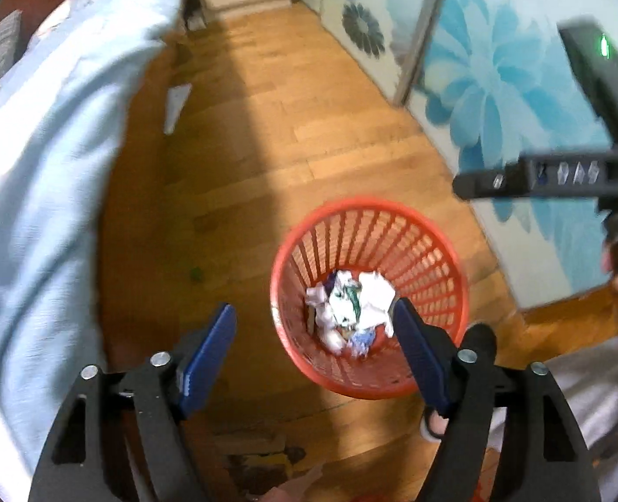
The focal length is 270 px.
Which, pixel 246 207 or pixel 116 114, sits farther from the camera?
pixel 246 207

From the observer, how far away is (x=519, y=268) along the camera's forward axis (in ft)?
1.718

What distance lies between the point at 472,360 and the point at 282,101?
87.7 cm

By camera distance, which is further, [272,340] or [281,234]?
[281,234]

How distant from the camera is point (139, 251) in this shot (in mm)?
226

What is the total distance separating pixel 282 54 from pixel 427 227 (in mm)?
954

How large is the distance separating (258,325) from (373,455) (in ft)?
1.307

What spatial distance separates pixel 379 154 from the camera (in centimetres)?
69.8

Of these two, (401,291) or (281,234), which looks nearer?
(401,291)

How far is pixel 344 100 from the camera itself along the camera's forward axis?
2.532 feet

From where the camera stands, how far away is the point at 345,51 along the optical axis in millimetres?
884

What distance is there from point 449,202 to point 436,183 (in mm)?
65

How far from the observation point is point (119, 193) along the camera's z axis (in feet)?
0.637

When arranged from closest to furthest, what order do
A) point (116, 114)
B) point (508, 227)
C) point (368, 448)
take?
1. point (116, 114)
2. point (368, 448)
3. point (508, 227)

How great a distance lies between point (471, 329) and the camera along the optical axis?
53.0 cm

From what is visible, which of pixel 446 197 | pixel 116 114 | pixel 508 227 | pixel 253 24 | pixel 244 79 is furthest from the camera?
pixel 253 24

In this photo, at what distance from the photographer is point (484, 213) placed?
60.5 centimetres

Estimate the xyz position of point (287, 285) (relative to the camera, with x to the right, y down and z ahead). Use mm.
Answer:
(-31, 51, 392)

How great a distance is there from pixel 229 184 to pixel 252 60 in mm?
609

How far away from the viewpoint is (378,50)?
2.291ft

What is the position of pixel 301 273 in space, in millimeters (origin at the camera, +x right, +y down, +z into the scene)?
(-12, 39, 458)

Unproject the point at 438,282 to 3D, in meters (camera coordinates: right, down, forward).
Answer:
(0.200, 0.050, 0.384)

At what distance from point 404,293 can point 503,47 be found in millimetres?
571
